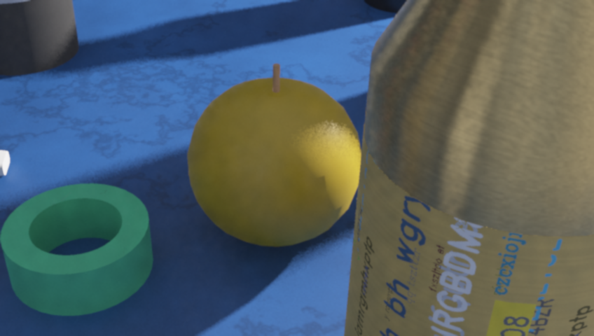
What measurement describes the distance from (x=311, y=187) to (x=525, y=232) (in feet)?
0.410

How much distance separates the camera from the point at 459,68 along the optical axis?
12.8 centimetres

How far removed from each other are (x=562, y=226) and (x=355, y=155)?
13.8 cm

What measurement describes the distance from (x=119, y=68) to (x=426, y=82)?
0.298 metres

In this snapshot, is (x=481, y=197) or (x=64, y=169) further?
(x=64, y=169)

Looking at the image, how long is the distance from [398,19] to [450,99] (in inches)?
1.00

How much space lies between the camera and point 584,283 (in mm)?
141

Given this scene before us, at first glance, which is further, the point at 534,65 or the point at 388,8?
the point at 388,8

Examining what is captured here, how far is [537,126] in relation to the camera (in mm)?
123

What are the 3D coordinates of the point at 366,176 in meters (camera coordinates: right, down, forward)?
(0.015, 0.002, 0.157)

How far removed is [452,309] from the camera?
0.485ft

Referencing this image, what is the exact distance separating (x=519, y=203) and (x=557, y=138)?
0.54 inches

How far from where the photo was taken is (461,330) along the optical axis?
150 mm

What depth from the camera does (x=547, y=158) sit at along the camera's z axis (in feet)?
0.406

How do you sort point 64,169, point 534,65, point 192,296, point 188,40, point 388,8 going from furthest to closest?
point 388,8 → point 188,40 → point 64,169 → point 192,296 → point 534,65

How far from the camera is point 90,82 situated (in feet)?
1.274

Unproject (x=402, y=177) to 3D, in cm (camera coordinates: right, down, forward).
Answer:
(2.0, 0.2, 14.2)

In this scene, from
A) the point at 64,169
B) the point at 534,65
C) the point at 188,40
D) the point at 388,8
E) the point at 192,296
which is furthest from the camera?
the point at 388,8

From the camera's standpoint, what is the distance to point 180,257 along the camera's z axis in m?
0.279

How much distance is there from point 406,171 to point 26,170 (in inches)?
8.97

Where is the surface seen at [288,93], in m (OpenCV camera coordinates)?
(-0.003, -0.026, 0.262)

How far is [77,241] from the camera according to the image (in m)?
0.285
